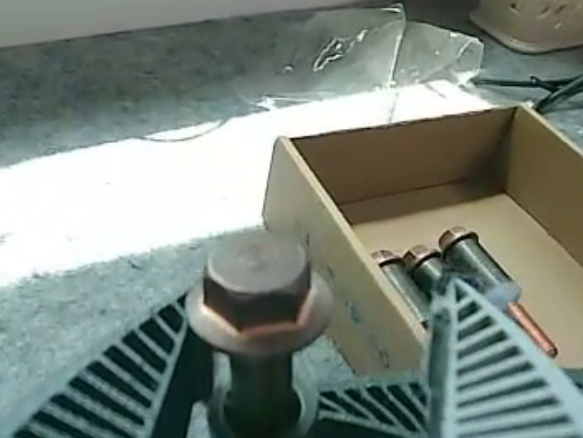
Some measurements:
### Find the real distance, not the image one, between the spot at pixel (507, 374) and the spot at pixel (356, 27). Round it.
0.44 m

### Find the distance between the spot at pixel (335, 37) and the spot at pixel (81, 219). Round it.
0.24 m

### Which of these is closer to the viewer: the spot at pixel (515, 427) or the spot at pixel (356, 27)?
the spot at pixel (515, 427)

